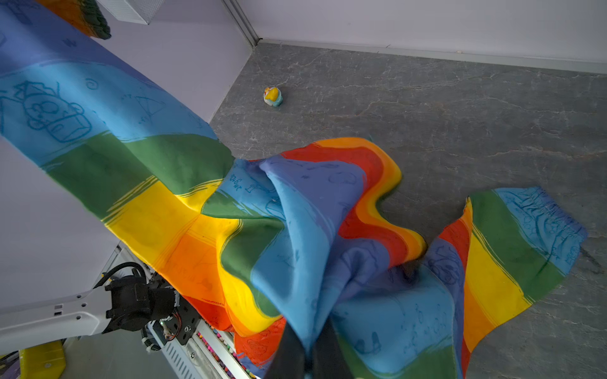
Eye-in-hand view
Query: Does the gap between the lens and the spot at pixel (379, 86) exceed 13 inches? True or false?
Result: true
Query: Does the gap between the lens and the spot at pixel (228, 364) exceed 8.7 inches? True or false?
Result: true
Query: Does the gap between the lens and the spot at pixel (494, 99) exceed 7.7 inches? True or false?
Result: true
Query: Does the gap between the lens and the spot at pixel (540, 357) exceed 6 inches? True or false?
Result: true
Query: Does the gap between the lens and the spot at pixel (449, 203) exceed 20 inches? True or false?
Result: false
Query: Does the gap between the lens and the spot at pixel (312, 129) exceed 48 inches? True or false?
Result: false
